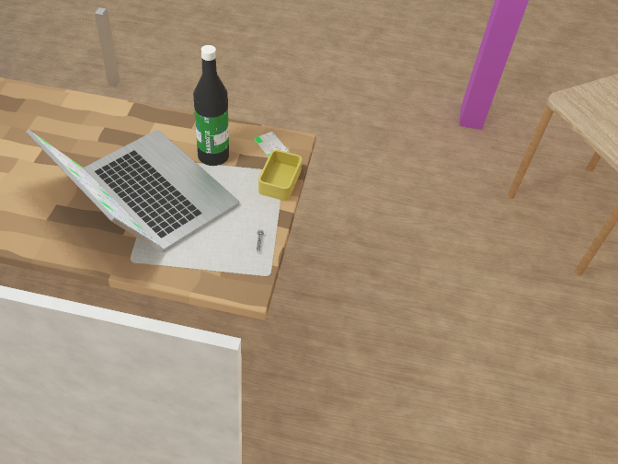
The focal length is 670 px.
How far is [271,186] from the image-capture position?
59.27 inches

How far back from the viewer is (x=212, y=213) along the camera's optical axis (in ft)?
4.836

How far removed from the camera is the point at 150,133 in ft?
5.331

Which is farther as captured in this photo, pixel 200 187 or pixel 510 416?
pixel 510 416

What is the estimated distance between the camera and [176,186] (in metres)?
1.517

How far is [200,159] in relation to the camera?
1.584 metres

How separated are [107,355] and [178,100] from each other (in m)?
1.858

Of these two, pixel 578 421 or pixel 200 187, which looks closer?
pixel 200 187

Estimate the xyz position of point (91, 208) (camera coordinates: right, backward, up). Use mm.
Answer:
(-488, -1474, 53)

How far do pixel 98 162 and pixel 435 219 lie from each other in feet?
4.265

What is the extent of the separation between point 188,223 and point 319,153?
1231 millimetres

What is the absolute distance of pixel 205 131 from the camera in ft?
4.929

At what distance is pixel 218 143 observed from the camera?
60.39 inches

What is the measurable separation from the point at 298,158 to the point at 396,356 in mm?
789

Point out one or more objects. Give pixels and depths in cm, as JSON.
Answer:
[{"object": "card", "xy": [269, 143], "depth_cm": 165.1}, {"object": "laptop", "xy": [149, 189], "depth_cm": 150.4}, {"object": "bottle", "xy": [211, 112], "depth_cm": 146.0}, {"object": "tray", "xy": [280, 175], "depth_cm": 157.7}]

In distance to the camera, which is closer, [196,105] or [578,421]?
[196,105]

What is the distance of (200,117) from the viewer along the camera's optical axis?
1.477m

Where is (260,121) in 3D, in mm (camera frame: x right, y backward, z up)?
(-196, -2700, 446)
